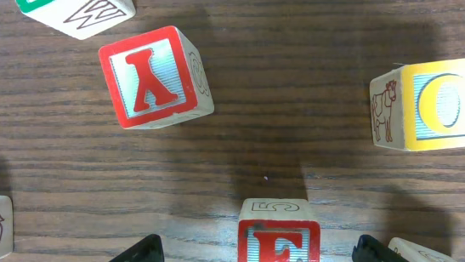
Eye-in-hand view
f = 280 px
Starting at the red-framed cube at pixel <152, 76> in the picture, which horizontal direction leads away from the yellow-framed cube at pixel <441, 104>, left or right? Left
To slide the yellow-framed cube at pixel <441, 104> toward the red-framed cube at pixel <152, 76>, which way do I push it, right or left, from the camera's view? Left
